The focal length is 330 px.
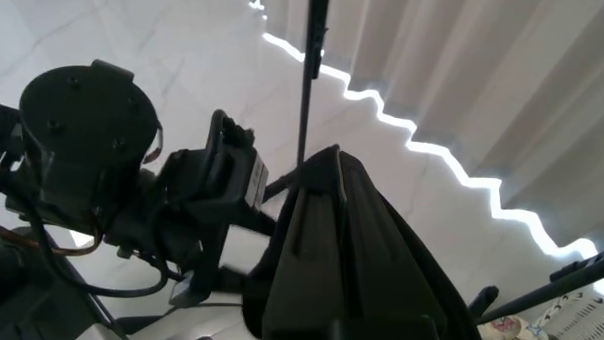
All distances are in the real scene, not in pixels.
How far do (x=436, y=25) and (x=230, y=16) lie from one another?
1.136 metres

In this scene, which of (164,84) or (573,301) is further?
(164,84)

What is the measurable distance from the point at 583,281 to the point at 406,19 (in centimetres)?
108.0

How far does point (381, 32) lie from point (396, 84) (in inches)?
8.95

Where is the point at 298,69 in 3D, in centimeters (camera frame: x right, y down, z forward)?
(-1.5, -48.9, 156.6)

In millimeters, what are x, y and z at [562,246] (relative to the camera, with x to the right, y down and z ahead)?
(905, 266, 1098)

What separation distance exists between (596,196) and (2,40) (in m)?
2.557

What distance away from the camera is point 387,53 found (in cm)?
138.5

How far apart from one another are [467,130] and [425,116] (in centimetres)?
17.5

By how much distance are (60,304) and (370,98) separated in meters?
1.326

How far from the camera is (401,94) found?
4.628 feet

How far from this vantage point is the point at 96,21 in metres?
1.698

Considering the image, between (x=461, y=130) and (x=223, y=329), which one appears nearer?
(x=223, y=329)

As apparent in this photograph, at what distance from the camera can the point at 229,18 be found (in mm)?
1771

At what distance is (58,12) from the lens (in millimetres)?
1733

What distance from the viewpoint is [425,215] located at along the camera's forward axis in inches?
45.46

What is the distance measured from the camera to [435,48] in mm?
1191

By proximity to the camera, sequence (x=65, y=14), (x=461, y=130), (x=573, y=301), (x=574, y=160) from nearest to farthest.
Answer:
(x=573, y=301)
(x=574, y=160)
(x=461, y=130)
(x=65, y=14)

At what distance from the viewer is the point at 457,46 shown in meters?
1.121

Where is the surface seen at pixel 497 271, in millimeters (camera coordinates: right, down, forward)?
(644, 334, 1047)

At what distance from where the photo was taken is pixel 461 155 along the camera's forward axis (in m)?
1.296

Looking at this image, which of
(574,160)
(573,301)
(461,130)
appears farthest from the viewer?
(461,130)
